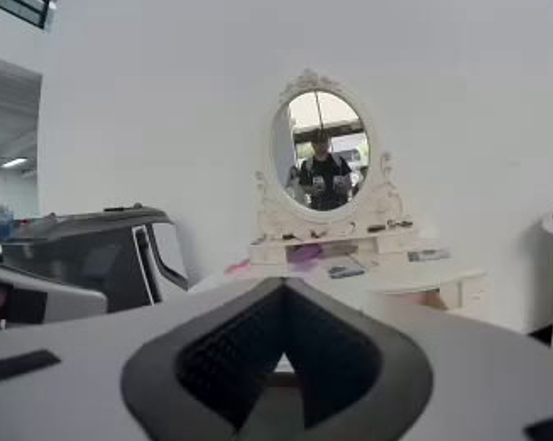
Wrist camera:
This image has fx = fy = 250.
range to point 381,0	0.9 m
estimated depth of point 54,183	1.6 m
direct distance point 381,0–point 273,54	0.6 m
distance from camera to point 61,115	1.5 m
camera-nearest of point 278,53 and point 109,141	point 278,53
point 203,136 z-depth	1.2 m
